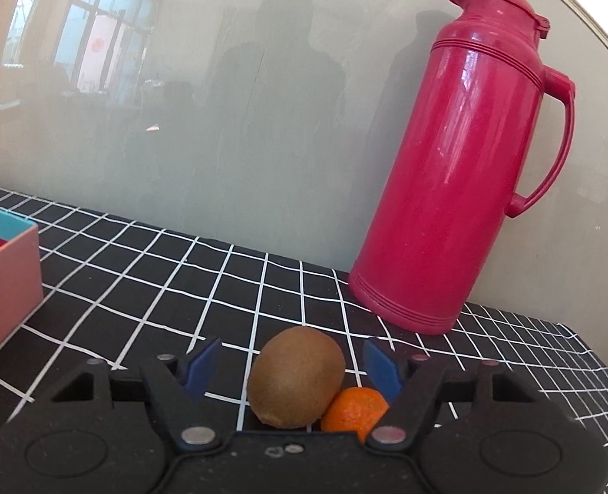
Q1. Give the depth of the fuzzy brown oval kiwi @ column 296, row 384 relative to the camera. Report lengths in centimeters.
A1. 14.5 cm

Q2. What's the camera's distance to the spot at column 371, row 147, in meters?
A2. 0.356 m

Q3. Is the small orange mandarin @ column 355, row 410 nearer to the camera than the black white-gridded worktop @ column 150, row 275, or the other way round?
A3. the small orange mandarin

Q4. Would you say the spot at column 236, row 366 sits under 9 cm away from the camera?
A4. no

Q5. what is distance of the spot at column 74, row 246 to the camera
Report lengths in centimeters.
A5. 24.5 cm

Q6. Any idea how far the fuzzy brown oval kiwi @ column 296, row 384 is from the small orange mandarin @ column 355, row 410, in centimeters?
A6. 3.3 cm

